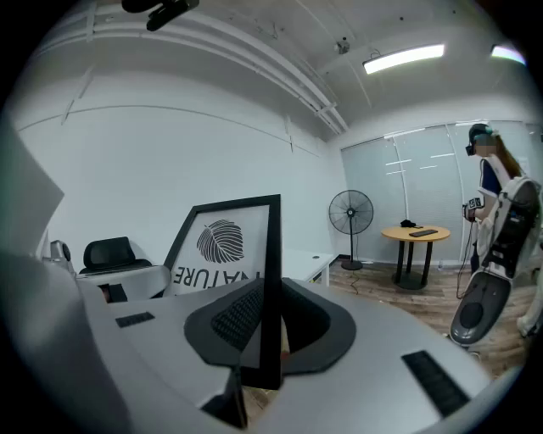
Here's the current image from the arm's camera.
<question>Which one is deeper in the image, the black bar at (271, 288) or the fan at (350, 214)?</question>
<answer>the fan</answer>
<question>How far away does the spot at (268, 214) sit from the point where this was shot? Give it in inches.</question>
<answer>6.0 in</answer>
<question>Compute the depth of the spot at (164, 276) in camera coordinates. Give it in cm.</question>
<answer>11.9 cm</answer>
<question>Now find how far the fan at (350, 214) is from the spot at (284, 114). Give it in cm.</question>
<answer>202.8 cm</answer>
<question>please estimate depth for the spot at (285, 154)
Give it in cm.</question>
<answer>158.2 cm</answer>
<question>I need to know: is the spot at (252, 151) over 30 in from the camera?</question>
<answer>yes</answer>
